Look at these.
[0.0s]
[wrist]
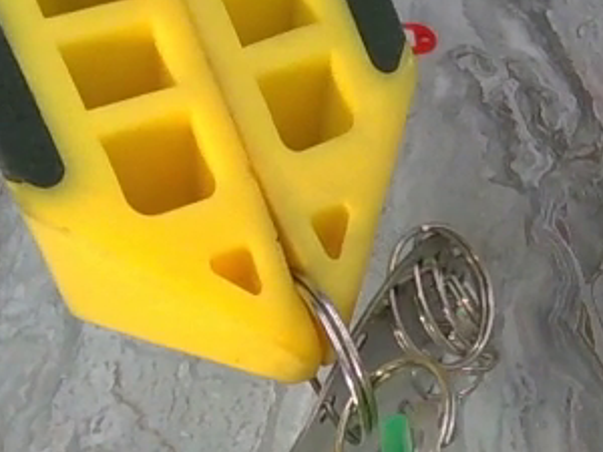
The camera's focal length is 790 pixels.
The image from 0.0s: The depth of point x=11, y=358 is 0.307 m.
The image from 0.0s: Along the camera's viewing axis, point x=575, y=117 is 0.394 m out.
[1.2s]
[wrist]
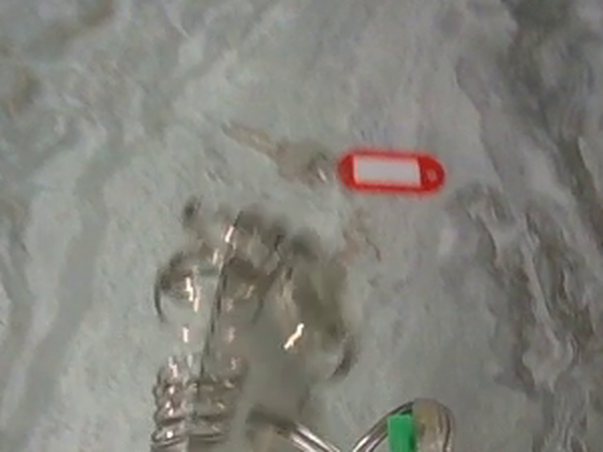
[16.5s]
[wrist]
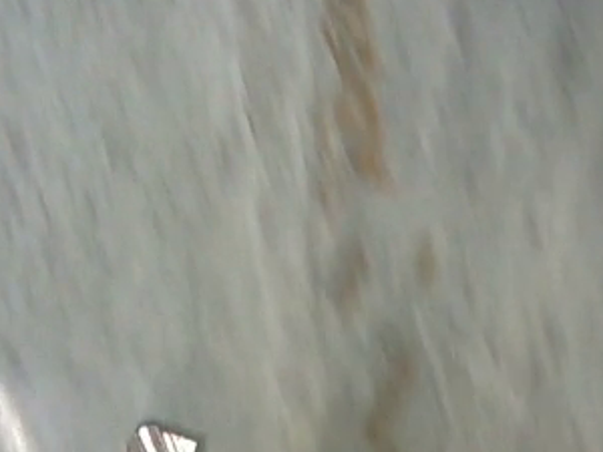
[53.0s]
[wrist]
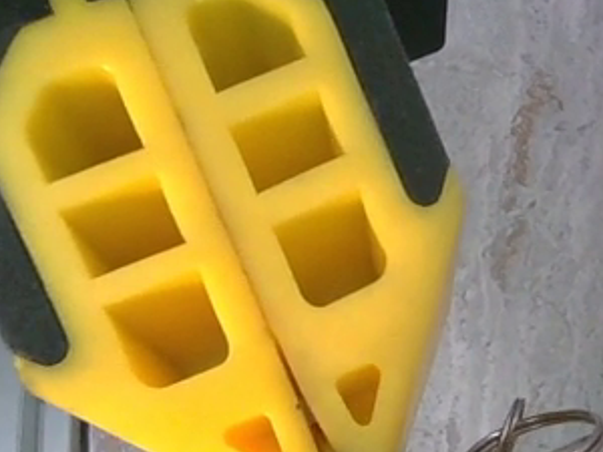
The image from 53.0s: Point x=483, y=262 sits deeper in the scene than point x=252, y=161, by 0.226 m.
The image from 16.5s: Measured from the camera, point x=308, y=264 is 0.099 m away.
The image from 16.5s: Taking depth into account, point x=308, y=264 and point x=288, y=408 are 0.018 m apart.
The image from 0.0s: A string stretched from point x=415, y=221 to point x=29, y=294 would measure 0.162 m.
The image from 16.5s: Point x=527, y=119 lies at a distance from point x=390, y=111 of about 0.018 m.
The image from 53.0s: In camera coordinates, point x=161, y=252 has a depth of 0.085 m.
